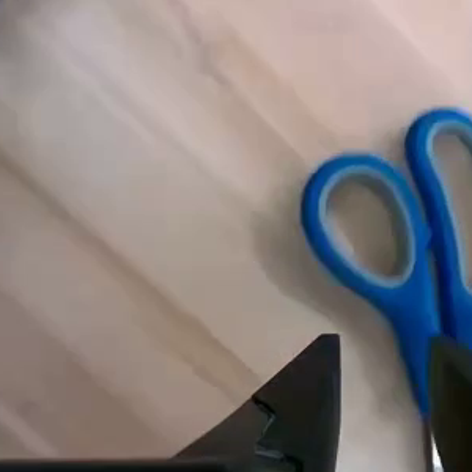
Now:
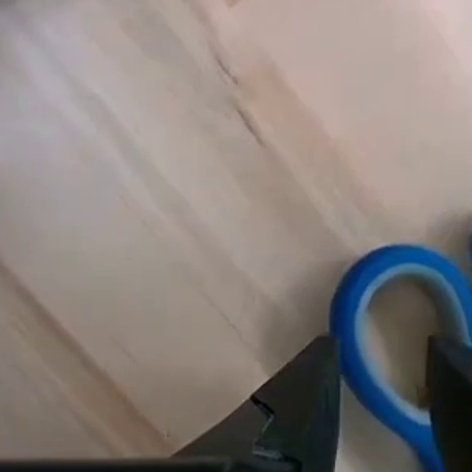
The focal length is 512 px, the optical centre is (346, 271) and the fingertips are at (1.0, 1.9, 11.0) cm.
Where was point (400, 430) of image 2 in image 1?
[371, 297]
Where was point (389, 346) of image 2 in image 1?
[349, 230]
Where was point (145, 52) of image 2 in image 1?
[138, 35]
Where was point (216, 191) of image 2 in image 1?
[202, 130]
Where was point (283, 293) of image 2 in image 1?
[263, 201]
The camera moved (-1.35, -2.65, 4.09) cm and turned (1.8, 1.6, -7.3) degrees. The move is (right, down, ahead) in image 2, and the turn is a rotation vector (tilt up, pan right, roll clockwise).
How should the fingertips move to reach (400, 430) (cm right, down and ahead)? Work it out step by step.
In image 1: (371, 297)
Lens distortion: small
Corrected for the turn = (371, 297) rotated by (-1.8, -1.6, 7.3) degrees = (352, 315)
Shift in y = 315 - 430 = -115 px
Pixels from centre = 315 - 271 = 44 px
Depth = (focal length · move down - pixels from centre · move ahead) / shift = (512 · (-2.65) - 44 · 4.09) / (-115) = (-1356.8 - 179.96) / (-115) = -1536.76 / (-115) = 13.4 cm
Right of the camera = (x - centre x) · depth / focal length = (400 - 346) · 13.4 / 512 = 1.4 cm
Down from the camera = (y - centre y) · depth / focal length = (430 - 271) · 13.4 / 512 = 4.2 cm
From the fingertips = (right, down, depth) - fingertips = (1.4, 4.2, 13.4) - (1.0, 1.9, 11.0) = (0.4, 2.3, 2.4) cm
Between the fingers? no
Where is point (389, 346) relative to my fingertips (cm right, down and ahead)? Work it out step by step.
In image 1: (349, 230)
Lens distortion: small
Corrected for the turn = (349, 230) rotated by (-1.8, -1.6, 7.3) degrees = (339, 246)
Shift in y = 246 - 346 = -100 px
Pixels from centre = 246 - 271 = -25 px
Depth = (focal length · move down - pixels from centre · move ahead) / shift = (512 · (-2.65) - (-25) · 4.09) / (-100) = (-1356.8 - (-102.25)) / (-100) = -1254.55 / (-100) = 12.5 cm
Right of the camera = (x - centre x) · depth / focal length = (389 - 346) · 12.5 / 512 = 1.0 cm
Down from the camera = (y - centre y) · depth / focal length = (346 - 271) · 12.5 / 512 = 1.8 cm
From the fingertips = (right, down, depth) - fingertips = (1.0, 1.8, 12.5) - (1.0, 1.9, 11.0) = (0.0, -0.1, 1.5) cm
Between the fingers? no
